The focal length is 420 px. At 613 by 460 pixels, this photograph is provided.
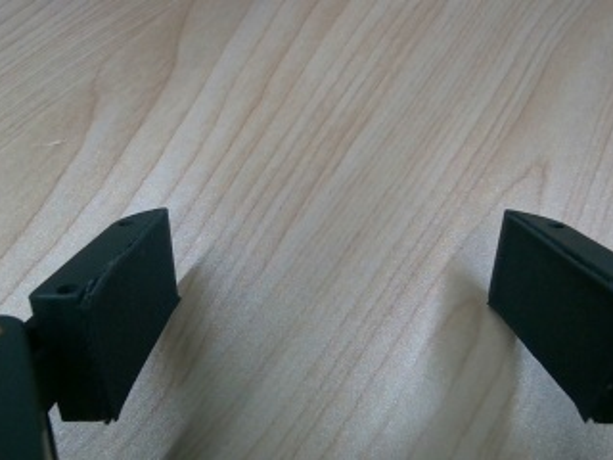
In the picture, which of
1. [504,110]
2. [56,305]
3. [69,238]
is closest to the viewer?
[56,305]

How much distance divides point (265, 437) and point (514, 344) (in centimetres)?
6.1

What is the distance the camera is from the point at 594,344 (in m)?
0.07

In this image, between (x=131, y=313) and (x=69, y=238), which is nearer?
(x=131, y=313)

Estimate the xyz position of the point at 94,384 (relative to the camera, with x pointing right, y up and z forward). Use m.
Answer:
(-0.033, -0.024, 0.064)

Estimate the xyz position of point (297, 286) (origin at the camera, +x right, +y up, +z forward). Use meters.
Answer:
(-0.002, -0.014, 0.103)

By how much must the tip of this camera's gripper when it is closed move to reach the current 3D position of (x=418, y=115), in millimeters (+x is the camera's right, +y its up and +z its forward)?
(26, 41, 15)

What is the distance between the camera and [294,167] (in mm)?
118

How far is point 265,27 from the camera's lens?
0.14 metres

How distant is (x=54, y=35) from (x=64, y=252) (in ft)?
0.28

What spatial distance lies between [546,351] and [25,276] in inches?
4.66

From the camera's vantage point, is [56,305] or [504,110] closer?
[56,305]

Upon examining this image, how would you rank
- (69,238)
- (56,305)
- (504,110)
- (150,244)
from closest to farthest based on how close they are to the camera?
(56,305) → (150,244) → (69,238) → (504,110)

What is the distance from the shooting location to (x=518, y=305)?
0.08m

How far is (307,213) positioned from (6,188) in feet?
0.28

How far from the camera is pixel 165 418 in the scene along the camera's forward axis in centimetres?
8.9

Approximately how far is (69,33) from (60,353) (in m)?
0.13

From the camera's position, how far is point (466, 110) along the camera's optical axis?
12.9 centimetres

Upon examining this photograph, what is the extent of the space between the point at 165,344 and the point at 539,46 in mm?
150

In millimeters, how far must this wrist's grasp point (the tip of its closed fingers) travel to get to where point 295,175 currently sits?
25

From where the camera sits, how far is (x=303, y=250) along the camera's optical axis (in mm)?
107

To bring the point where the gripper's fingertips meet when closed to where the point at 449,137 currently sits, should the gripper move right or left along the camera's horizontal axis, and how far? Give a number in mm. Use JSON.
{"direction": "right", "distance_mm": 34}

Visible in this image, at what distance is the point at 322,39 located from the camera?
0.14 meters

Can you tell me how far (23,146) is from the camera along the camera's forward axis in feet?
0.39

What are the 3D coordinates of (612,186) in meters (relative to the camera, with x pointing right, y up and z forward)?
(0.086, 0.012, 0.117)

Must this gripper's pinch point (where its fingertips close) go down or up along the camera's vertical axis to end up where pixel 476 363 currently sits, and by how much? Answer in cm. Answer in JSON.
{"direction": "down", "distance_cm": 2.4}
